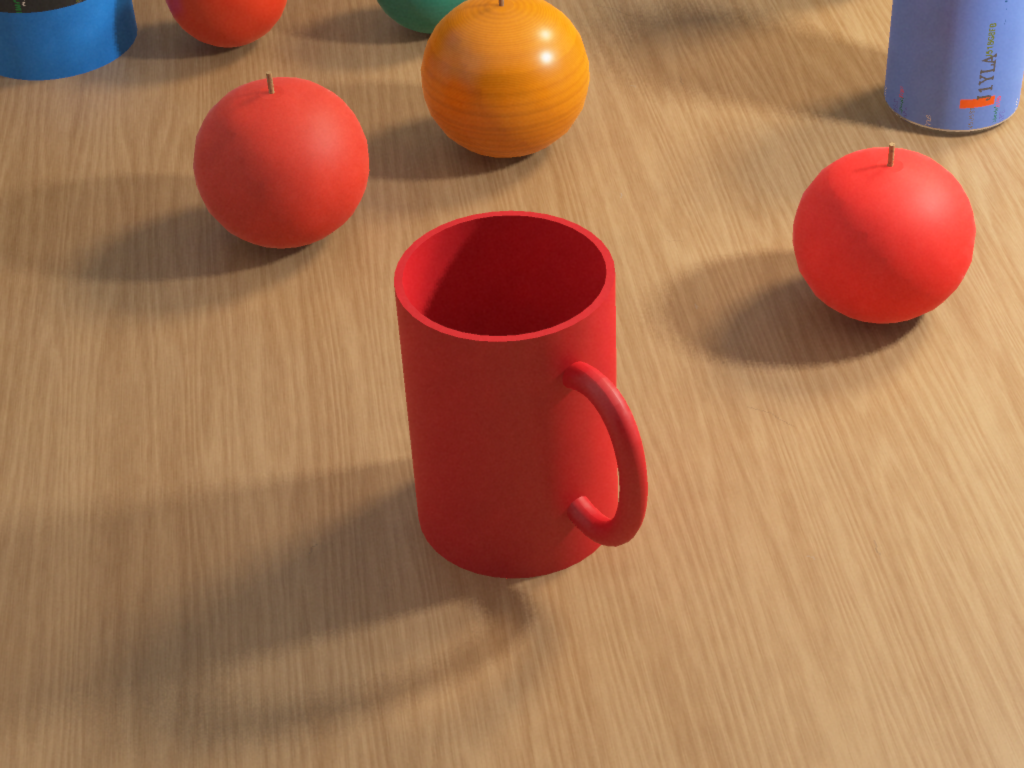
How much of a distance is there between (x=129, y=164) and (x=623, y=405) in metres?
0.395

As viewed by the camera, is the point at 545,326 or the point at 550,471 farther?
the point at 545,326

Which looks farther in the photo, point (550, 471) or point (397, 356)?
point (397, 356)

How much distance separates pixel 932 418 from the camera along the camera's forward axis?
0.757m

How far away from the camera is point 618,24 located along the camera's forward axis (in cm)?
101.9

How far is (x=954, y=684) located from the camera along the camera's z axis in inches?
25.53

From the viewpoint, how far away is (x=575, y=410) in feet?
2.150

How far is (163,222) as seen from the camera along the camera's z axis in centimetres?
89.0

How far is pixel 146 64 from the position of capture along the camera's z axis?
3.307 ft

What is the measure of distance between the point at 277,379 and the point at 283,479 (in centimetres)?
6.4

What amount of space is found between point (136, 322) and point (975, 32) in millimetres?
410

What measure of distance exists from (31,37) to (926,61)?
45.9 cm

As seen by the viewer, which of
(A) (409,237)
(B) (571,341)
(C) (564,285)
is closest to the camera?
(B) (571,341)

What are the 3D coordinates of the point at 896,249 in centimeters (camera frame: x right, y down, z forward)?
(15.6, -5.4, 75.9)

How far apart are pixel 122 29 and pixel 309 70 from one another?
0.351 ft

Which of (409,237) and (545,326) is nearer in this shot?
(545,326)

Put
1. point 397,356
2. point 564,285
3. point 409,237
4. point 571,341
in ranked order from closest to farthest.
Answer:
point 571,341 < point 564,285 < point 397,356 < point 409,237

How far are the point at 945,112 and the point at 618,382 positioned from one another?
0.803ft

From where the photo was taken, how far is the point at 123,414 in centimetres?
78.1

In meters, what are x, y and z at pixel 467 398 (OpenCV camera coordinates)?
(-0.015, 0.005, 0.645)

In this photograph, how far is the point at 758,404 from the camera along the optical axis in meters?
0.768

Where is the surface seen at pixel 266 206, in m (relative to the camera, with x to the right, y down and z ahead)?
(-0.108, -0.078, 0.826)

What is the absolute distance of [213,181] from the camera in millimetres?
831
